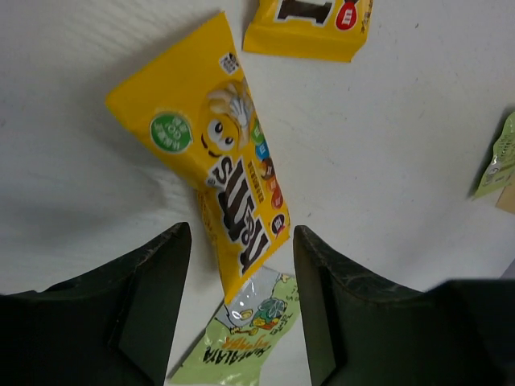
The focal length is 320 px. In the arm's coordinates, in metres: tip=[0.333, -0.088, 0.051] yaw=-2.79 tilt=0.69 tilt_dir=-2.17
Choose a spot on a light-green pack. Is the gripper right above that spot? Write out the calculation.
Light-green pack: at (501, 168)
Where the gripper would land: (237, 229)
Gap right in the image ≈ 0.358 m
Gap up in the image ≈ -0.059 m, after correcting for the viewing angle (in raw pixels, the point is above the landing spot)
Image right, in the arm's axes = (cos(yaw), sin(yaw)) = (cos(-2.79), sin(-2.79)) = (-0.939, -0.344)
Image up, in the arm's axes = (-sin(yaw), cos(yaw)) = (0.344, -0.939)
Move = gap right · image right + gap up · image up = 0.358 · (-0.939, -0.344) + (-0.059) · (0.344, -0.939) = (-0.356, -0.068) m
Target = tip + move = (0.333, -0.088) + (-0.356, -0.068) = (-0.023, -0.156) m
Distance to move = √((-0.356)² + (-0.068)²) = 0.362 m
Lined up (within 0.02 m)? 0.362 ≥ 0.02, so no
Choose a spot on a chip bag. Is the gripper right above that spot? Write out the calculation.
Chip bag: at (244, 331)
Where the gripper would land: (237, 229)
Gap right in the image ≈ 0.018 m
Gap up in the image ≈ -0.114 m
Image right, in the arm's axes = (cos(yaw), sin(yaw)) = (cos(-2.79), sin(-2.79)) = (-0.939, -0.344)
Image up, in the arm's axes = (-sin(yaw), cos(yaw)) = (0.344, -0.939)
Move = gap right · image right + gap up · image up = 0.018 · (-0.939, -0.344) + (-0.114) · (0.344, -0.939) = (-0.056, 0.101) m
Target = tip + move = (0.333, -0.088) + (-0.056, 0.101) = (0.277, 0.013) m
Distance to move = √((-0.056)² + 0.101²) = 0.115 m
Lined up (within 0.02 m)? 0.115 ≥ 0.02, so no
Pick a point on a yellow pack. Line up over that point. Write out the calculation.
Yellow pack: at (327, 30)
Where the gripper would land: (237, 229)
Gap right in the image ≈ 0.060 m
Gap up in the image ≈ 0.085 m
Image right, in the arm's axes = (cos(yaw), sin(yaw)) = (cos(-2.79), sin(-2.79)) = (-0.939, -0.344)
Image up, in the arm's axes = (-sin(yaw), cos(yaw)) = (0.344, -0.939)
Move = gap right · image right + gap up · image up = 0.060 · (-0.939, -0.344) + 0.085 · (0.344, -0.939) = (-0.027, -0.100) m
Target = tip + move = (0.333, -0.088) + (-0.027, -0.100) = (0.306, -0.188) m
Distance to move = √((-0.027)² + (-0.100)²) = 0.104 m
Lined up before the move (within 0.02 m)? 0.104 ≥ 0.02, so no
